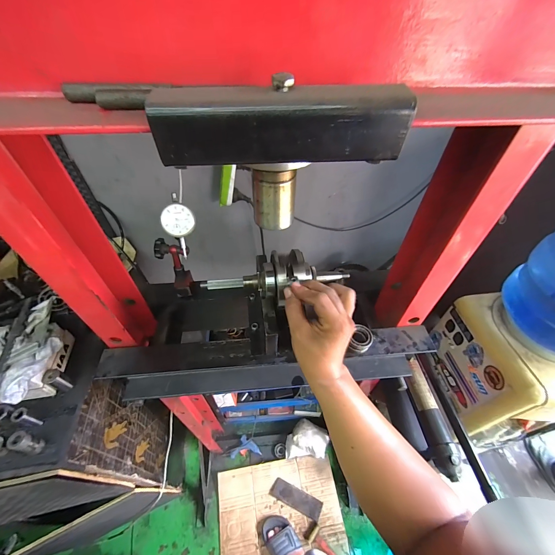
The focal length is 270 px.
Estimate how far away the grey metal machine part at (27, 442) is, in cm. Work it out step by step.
Opposite edges: (7, 439), (44, 446)
True size ~ 6.8 cm
Size in the image = sqrt((44 - 7)**2 + (446 - 439)**2) = 38 px
Depth = focal length * true size / size in the image = 270 * 6.8 / 38 = 48.3 cm
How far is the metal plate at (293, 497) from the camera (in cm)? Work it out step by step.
Opposite edges: (272, 484), (321, 513)
True size ~ 24.2 cm
Size in the image = sqrt((321 - 272)**2 + (513 - 484)**2) = 57 px
Depth = focal length * true size / size in the image = 270 * 24.2 / 57 = 114.6 cm
